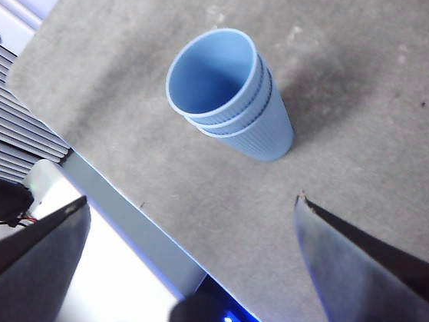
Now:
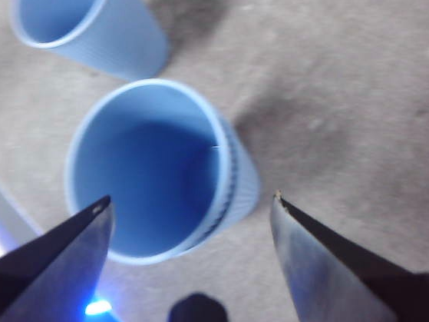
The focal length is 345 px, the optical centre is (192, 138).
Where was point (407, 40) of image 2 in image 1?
[385, 53]
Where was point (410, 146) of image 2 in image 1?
[391, 117]
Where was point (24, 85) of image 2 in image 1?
[124, 109]
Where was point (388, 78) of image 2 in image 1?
[373, 77]
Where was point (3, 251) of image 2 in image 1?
[103, 221]
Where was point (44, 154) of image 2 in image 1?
[137, 151]
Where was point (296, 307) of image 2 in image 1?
on the gripper
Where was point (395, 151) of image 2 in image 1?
[381, 121]
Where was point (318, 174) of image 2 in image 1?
[329, 142]
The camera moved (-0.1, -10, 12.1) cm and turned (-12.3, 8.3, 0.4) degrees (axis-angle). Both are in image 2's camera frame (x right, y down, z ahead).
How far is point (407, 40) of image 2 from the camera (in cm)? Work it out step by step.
In image 1: (385, 53)
Lens distortion: small
With the camera's turn undone = (385, 53) rotated by (12.3, -8.3, -0.4) degrees = (335, -23)
Parallax in x = 335 - 407 = -72 px
Pixels from centre = 335 - 192 = 143 px
Depth = (focal length · move right - pixels from centre · move ahead) / parallax = (345 · (-0.1) - 143 · 12.1) / (-72) = (-34.5 - 1730.3) / (-72) = -1764.8 / (-72) = 24.5 cm
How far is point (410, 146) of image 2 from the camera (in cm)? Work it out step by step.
In image 1: (391, 117)
Lens distortion: small
With the camera's turn undone = (391, 117) rotated by (12.3, -8.3, -0.4) degrees = (334, 43)
Parallax in y = 43 - 146 = -103 px
Pixels from centre = 43 - 138 = -95 px
Depth = (focal length · move down - pixels from centre · move ahead) / parallax = (345 · (-10) - (-95) · 12.1) / (-103) = (-3450 - (-1149.5)) / (-103) = -2300.5 / (-103) = 22.3 cm
